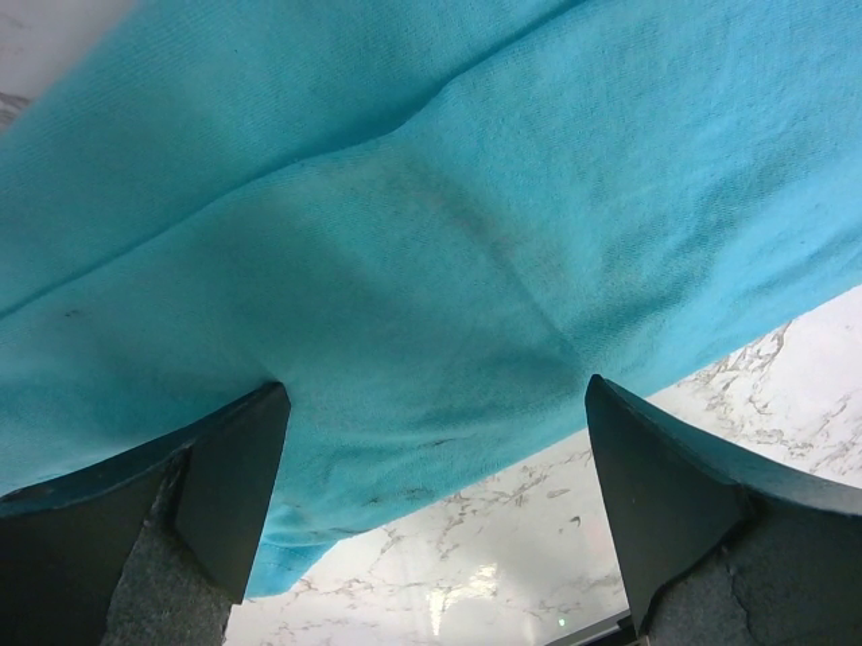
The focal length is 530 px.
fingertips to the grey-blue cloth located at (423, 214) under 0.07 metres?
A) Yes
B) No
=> A) Yes
